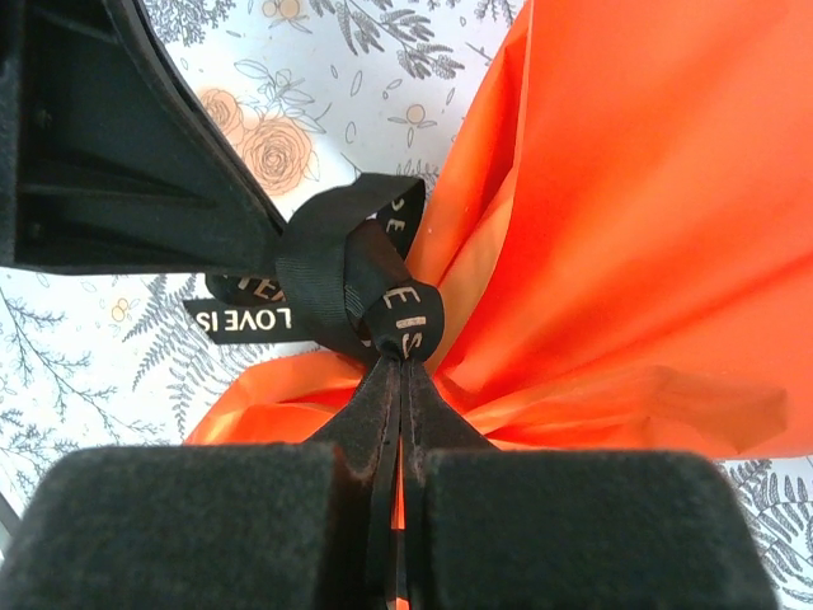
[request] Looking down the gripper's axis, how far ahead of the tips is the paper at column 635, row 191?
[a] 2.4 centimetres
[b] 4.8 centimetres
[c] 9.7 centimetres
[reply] [c] 9.7 centimetres
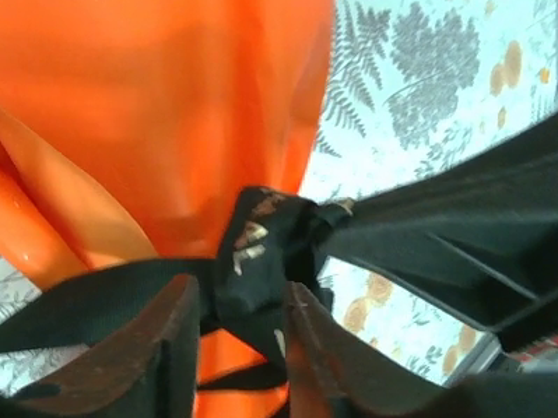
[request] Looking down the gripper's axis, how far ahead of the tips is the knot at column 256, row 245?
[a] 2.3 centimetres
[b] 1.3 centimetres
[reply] [a] 2.3 centimetres
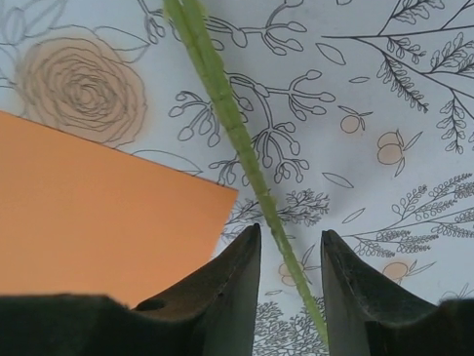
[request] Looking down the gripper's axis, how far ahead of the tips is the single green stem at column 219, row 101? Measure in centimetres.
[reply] 2.3 centimetres.
